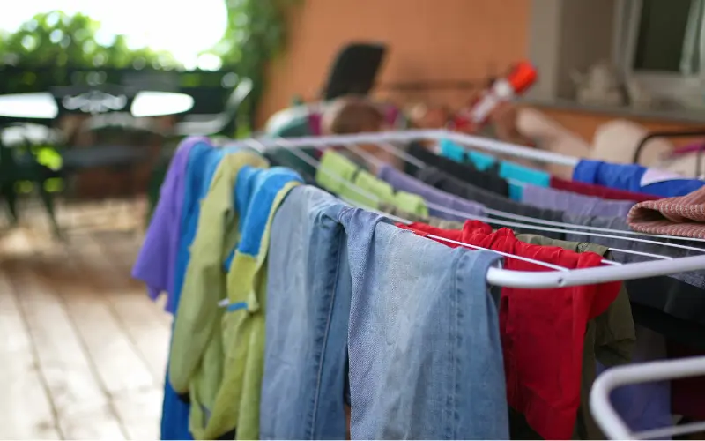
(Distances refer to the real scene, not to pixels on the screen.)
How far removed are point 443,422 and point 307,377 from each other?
475mm

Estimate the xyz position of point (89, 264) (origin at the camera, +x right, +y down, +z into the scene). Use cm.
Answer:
(-158, 26, 472)

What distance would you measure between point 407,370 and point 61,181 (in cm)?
561

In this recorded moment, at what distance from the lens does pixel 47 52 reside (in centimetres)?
648

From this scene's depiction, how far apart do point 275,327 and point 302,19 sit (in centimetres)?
566

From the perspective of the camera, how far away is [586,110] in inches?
151

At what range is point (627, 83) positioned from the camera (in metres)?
3.86

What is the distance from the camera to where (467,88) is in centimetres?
491

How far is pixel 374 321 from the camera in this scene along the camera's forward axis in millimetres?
1198

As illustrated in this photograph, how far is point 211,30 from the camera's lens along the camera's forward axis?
747 centimetres

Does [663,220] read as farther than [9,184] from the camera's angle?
No

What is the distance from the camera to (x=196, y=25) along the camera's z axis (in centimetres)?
741

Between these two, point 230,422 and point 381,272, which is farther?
point 230,422

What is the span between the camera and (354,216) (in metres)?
1.27

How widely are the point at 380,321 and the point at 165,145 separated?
4.42m

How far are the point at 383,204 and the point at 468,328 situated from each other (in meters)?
0.69

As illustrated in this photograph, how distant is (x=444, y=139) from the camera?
244cm

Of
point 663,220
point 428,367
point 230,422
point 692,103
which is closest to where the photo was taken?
point 428,367

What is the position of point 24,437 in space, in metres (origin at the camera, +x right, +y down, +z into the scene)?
(-1.09, 0.72, 2.62)

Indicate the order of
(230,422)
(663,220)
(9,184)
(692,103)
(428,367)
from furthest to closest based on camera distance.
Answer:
(9,184)
(692,103)
(230,422)
(663,220)
(428,367)

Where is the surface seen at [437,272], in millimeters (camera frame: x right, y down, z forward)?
(113, 69, 1046)

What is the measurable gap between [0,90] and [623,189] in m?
5.28

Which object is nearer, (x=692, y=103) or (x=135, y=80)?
(x=692, y=103)
